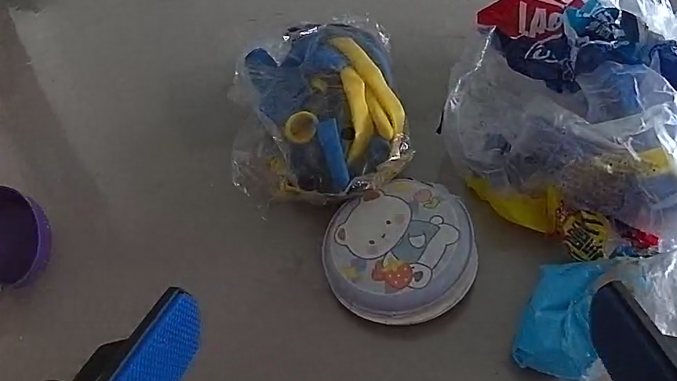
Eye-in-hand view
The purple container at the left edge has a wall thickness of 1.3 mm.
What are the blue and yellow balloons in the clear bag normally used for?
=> They are normally inflated and used as decorations or toys.
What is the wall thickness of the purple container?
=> 1.3 mm
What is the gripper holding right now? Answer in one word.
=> Nothing
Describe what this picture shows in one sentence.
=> An open gripper faces a grey surface with a round case decorated with a cartoon bear, a clear bag of blue and yellow items, crumpled colourful wrappers and part of a purple container.
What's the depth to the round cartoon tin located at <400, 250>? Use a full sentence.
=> Along the camera's viewing axis, the round cartoon tin located at <400, 250> is 16 cm out.
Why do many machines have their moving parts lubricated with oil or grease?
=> Lubrication reduces friction and wear between the moving parts.
